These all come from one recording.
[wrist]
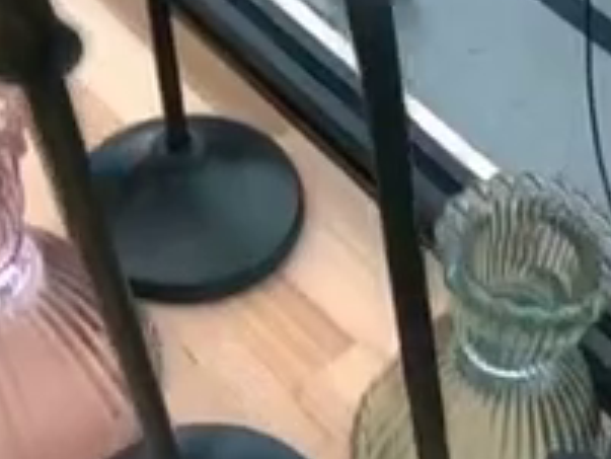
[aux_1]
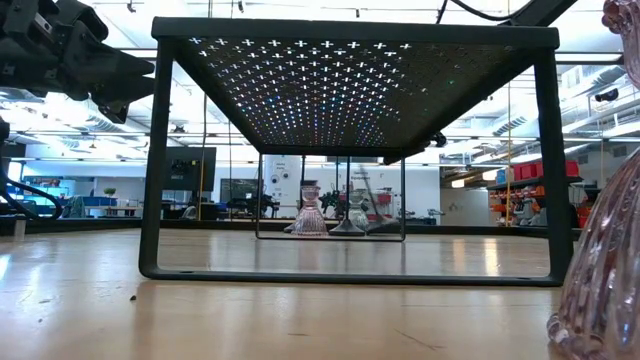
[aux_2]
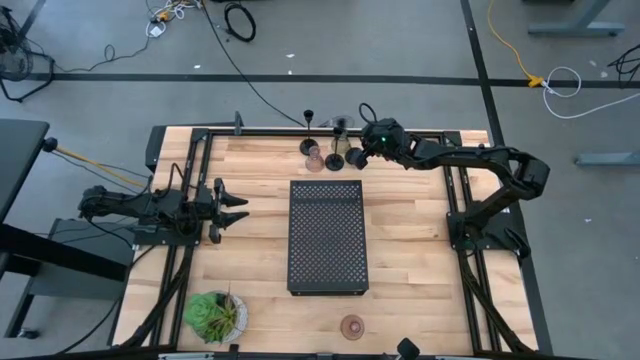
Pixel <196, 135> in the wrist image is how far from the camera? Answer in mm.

around 322 millimetres

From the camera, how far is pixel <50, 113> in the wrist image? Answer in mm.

around 120 millimetres

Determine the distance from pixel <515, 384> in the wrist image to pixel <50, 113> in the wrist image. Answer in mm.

around 125 millimetres

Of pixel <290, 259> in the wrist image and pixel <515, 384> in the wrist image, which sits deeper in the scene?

pixel <290, 259> in the wrist image

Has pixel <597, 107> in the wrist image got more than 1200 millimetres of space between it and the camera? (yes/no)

yes

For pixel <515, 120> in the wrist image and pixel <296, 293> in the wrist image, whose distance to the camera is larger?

pixel <515, 120> in the wrist image

